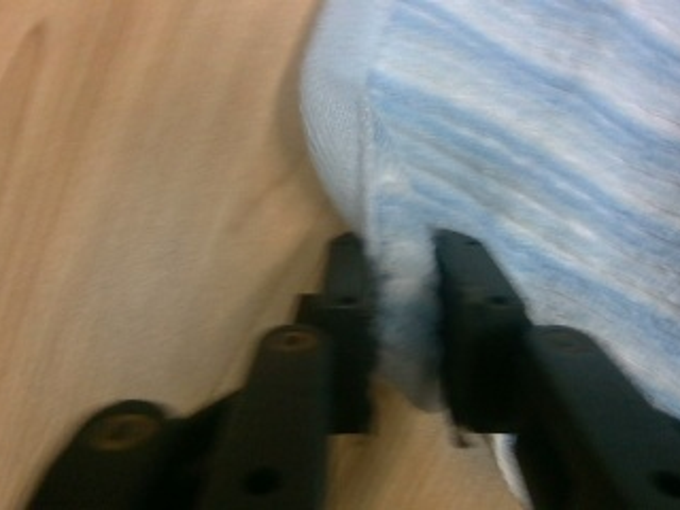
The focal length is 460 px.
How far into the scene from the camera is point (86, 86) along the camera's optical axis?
10.9cm

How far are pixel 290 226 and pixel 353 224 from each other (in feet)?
0.07

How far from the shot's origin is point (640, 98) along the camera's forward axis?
0.356ft

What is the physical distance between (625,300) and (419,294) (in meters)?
0.06

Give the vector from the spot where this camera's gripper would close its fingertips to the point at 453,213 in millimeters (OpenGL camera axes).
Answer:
(10, 16, 16)

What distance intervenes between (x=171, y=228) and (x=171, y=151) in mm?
18

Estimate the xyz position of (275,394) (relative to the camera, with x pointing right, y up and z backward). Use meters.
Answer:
(-0.009, -0.018, -0.061)

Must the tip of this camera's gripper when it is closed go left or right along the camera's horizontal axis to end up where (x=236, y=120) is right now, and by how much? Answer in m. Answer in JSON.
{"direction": "left", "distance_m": 0.039}

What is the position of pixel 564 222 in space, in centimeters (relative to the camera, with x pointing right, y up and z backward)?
(5.6, 0.8, -11.2)

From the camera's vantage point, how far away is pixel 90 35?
10.8 cm

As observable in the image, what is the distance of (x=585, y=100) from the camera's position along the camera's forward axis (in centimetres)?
10.9

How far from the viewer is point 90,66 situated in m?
0.11

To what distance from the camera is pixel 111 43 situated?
0.11 metres

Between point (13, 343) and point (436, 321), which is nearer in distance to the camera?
point (436, 321)

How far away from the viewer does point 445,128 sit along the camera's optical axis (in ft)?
0.34

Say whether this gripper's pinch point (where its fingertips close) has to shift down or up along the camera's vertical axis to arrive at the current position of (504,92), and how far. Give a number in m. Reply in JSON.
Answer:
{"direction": "up", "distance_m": 0.047}

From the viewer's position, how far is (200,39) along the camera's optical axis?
10.7 centimetres

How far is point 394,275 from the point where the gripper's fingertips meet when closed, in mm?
20

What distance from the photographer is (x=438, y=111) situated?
0.343 ft

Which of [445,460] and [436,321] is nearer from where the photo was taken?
[436,321]

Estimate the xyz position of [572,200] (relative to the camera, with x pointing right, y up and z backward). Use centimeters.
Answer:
(5.7, 1.3, -11.1)

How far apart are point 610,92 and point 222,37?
0.306 feet

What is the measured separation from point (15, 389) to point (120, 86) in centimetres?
7.9
